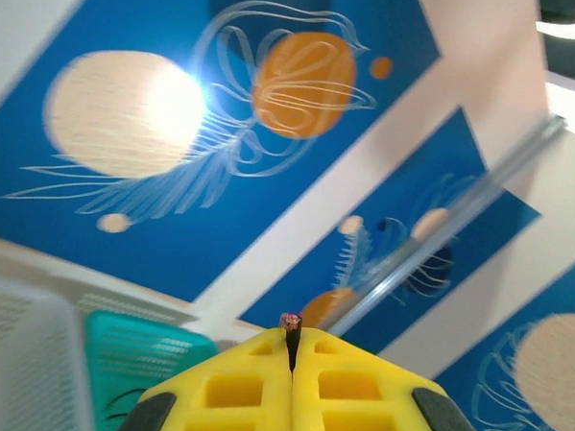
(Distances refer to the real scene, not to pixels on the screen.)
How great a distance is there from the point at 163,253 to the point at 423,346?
1.965 ft

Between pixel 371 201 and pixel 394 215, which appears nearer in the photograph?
pixel 371 201

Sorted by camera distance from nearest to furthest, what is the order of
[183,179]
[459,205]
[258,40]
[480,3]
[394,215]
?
[258,40]
[183,179]
[480,3]
[394,215]
[459,205]

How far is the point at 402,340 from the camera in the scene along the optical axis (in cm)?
86.9

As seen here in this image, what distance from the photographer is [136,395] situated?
61.7 cm

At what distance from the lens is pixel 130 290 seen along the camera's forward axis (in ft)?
2.038

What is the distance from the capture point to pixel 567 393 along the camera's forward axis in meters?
0.673

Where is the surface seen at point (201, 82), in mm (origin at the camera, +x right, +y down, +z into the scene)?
(-107, -165, 464)

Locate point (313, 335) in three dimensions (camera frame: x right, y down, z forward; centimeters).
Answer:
(0.6, 2.7, 8.7)

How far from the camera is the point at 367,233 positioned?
2.673ft

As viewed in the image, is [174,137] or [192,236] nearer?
[174,137]

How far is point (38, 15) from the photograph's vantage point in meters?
0.357

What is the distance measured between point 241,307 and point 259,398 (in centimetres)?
73.0

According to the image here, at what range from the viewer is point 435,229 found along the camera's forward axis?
904 millimetres

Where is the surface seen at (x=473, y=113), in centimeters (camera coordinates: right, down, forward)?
(36.3, -19.9, 72.9)

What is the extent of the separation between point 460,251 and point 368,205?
0.286 metres

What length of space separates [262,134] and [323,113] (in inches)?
3.98

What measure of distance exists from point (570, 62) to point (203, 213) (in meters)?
2.910

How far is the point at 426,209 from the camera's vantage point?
862 mm

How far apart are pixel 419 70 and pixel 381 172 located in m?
0.192

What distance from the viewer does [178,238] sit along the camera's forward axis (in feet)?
1.967

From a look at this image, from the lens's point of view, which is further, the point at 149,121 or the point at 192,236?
the point at 192,236

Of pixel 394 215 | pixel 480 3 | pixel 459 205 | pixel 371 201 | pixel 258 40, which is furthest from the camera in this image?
pixel 459 205
